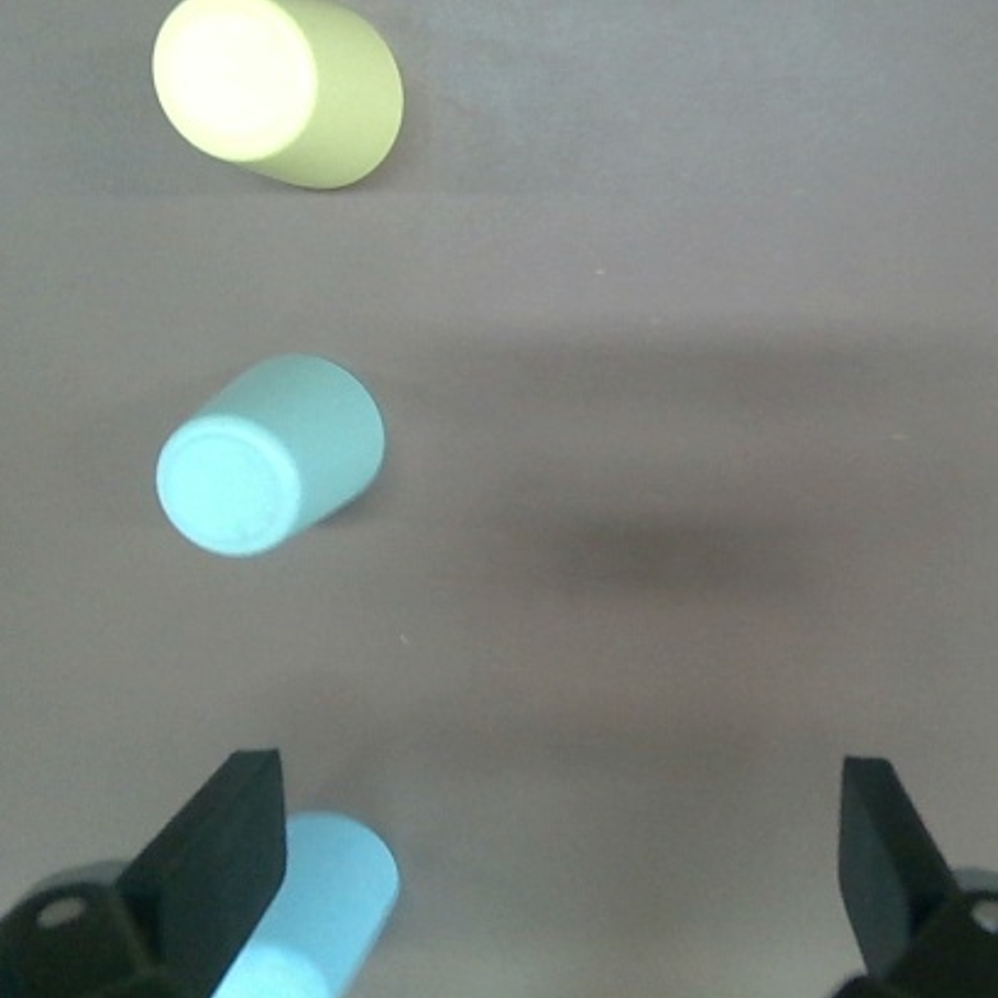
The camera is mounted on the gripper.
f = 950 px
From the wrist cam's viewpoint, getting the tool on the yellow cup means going up.
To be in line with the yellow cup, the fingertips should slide 11.0 centimetres left.
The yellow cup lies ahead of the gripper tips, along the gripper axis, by 17.8 centimetres.
